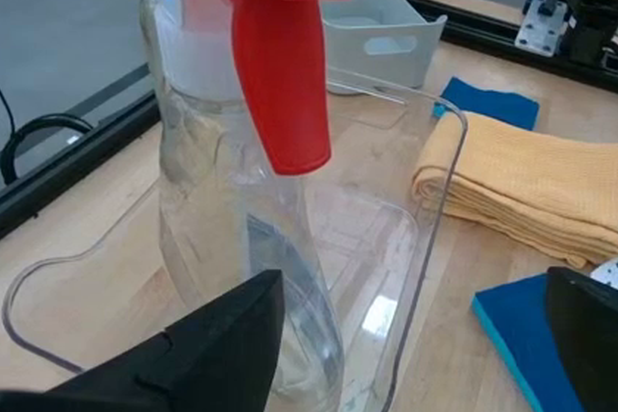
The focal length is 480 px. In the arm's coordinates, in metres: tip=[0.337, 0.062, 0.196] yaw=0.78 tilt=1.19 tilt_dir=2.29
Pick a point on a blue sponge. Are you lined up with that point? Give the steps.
Blue sponge: pixel (505, 305)
Going straight down, the gripper lands: below the picture
Error right in the picture: about 0.112 m
Error up in the picture: about 0.130 m
Picture right, in the arm's axes = (cos(yaw), sin(yaw)) = (cos(0.78), sin(0.78)) = (0.711, 0.703)
Picture up, in the arm's axes = (-sin(yaw), cos(yaw)) = (-0.703, 0.711)
Move = error right * picture right + error up * picture up = 0.112 * (0.711, 0.703) + 0.130 * (-0.703, 0.711) = (-0.012, 0.171) m
Goal = tip + move = (0.337, 0.062) + (-0.012, 0.171) = (0.325, 0.233) m
Distance to move = sqrt((-0.012)^2 + 0.171^2) = 0.171 m
Lined up (within 0.02 m)? 0.171 >= 0.02, so no
